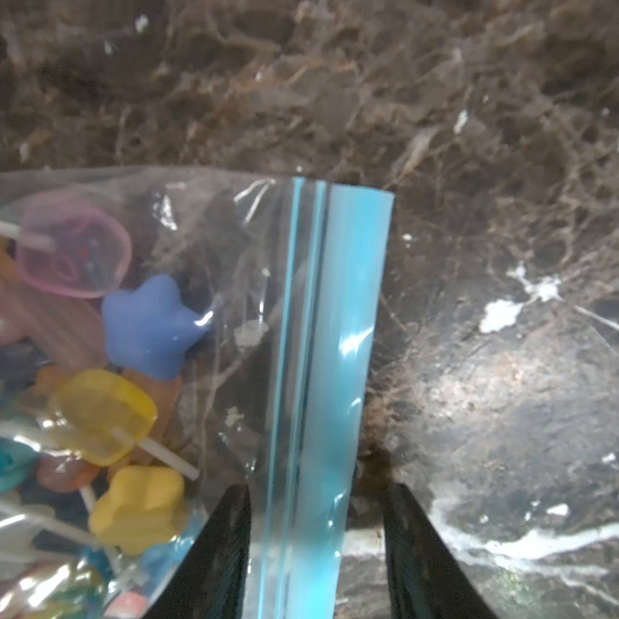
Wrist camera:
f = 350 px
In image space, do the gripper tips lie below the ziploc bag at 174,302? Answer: Yes
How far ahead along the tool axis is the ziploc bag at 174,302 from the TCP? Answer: 1.5 centimeters
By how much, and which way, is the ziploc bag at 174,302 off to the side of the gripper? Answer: Left 3.5 centimeters
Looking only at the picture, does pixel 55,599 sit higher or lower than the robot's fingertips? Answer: Lower
